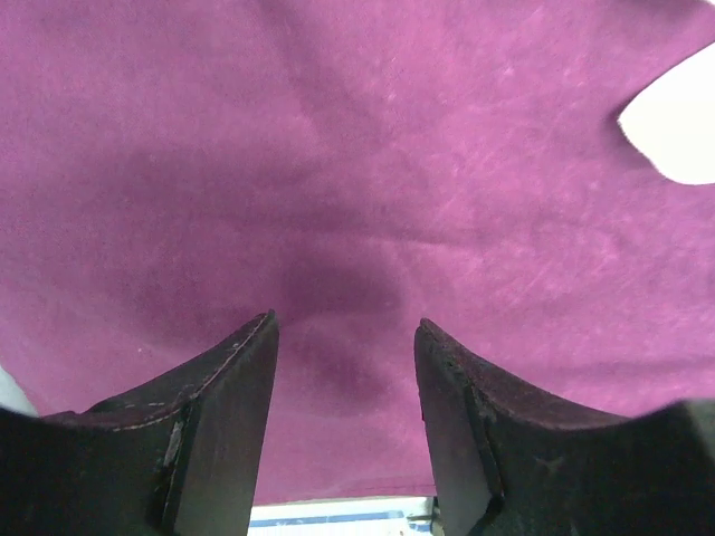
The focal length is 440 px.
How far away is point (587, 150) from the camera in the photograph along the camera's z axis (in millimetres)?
127

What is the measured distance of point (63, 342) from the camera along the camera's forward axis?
171 mm

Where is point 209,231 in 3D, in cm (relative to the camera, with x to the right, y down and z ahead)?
(-4.5, -1.3, 14.1)

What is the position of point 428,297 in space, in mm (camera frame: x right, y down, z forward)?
(28, 10, 158)

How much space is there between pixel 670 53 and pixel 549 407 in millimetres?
102

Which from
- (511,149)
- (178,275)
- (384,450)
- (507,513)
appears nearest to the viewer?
(507,513)

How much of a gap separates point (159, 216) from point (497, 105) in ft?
0.348

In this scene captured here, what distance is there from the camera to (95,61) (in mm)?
112

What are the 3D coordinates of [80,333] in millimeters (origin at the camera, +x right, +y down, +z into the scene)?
(-103, 24, 167)

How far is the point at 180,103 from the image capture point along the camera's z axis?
0.389 ft

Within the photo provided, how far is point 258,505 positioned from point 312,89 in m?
0.219

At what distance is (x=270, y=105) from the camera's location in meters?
0.119

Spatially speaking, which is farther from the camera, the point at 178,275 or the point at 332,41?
the point at 178,275

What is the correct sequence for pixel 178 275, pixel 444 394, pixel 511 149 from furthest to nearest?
pixel 178 275, pixel 511 149, pixel 444 394

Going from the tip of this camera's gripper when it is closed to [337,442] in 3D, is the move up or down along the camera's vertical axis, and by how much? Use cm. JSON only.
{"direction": "down", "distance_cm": 6.0}

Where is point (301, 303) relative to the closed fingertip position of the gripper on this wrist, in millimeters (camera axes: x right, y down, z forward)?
(-15, -7, 8)

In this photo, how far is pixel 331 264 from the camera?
148mm

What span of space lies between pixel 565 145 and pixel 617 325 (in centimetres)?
8.2

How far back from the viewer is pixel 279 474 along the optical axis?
0.220 m

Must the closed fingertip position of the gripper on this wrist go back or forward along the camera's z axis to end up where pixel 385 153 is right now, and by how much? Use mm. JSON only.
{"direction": "back", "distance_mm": 22}

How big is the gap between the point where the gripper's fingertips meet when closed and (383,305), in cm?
1.9

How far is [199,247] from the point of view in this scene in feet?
0.471

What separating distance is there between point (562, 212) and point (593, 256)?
23 mm

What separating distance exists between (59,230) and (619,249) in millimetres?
186

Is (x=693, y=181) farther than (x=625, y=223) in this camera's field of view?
No

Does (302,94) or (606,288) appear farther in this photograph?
(606,288)

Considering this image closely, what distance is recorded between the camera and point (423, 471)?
0.218 metres
